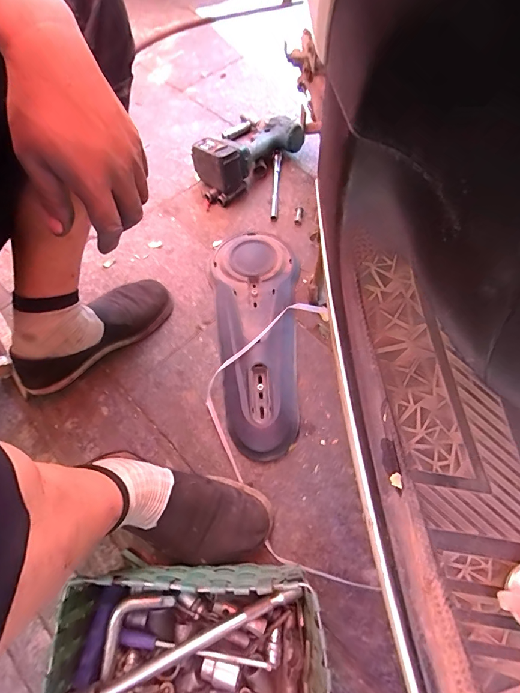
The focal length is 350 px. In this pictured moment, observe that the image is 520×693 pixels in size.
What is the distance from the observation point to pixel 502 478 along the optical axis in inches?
9.45

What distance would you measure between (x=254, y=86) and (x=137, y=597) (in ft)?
3.66

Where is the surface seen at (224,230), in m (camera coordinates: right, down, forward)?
(-0.074, -0.241, 0.735)

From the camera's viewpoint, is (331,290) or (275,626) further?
(275,626)

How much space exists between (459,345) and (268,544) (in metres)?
0.38

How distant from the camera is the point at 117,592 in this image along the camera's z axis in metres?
0.43

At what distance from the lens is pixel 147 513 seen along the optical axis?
0.42 meters

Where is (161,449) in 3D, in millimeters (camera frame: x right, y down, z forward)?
(-152, 159, 548)

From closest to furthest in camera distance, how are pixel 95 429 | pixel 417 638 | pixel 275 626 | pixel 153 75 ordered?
pixel 417 638 → pixel 275 626 → pixel 95 429 → pixel 153 75

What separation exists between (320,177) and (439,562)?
0.29 metres

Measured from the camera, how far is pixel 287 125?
0.79 meters

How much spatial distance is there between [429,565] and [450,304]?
0.17 meters

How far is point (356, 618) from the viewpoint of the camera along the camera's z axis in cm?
45.3

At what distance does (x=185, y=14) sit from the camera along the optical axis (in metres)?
1.16

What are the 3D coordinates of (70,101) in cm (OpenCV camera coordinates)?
(-14.6, -18.9, 27.4)

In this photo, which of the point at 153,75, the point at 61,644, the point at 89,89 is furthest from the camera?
the point at 153,75

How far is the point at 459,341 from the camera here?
0.25 metres

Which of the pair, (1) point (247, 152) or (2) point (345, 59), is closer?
(2) point (345, 59)

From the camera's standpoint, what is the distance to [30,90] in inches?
10.32

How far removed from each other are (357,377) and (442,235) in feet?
0.36

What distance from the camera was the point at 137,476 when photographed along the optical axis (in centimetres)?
40.8

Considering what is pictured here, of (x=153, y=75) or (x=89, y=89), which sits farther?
(x=153, y=75)

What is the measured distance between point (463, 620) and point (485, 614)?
0.01 m
